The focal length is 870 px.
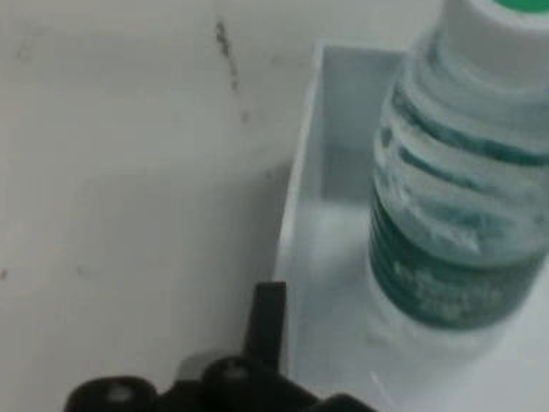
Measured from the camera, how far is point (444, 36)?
8.66 inches

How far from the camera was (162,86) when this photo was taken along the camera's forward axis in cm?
39.7

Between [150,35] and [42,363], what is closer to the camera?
[42,363]

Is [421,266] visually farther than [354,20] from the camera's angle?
No

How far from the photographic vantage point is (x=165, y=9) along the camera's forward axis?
16.29 inches

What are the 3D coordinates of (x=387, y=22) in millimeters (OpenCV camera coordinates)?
(53, -86, 401)

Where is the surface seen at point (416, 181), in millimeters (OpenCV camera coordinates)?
(41, -7, 251)

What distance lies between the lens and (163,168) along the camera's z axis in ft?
1.248

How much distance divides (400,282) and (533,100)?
92 millimetres

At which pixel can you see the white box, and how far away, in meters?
(302, 182), 0.311 meters

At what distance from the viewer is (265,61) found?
0.398m

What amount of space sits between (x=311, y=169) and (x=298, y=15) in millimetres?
109

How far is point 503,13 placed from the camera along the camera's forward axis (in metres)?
0.196

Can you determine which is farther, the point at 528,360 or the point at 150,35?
the point at 150,35

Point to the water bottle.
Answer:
(484,174)

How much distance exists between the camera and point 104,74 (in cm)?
40.2

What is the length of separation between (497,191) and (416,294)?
0.062 metres

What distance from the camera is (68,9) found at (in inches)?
16.47

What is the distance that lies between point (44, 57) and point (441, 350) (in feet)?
0.729
